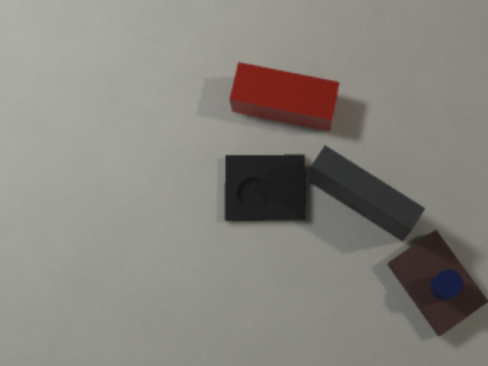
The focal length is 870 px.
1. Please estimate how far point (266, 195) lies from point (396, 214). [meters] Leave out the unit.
0.163
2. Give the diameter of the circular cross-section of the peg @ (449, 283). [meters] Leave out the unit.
0.029
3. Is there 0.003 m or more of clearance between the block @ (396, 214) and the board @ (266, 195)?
yes
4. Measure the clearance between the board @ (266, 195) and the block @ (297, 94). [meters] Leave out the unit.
0.036
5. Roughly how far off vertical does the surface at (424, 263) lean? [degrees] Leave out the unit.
90
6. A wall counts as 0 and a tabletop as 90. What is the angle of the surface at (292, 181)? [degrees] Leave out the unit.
90
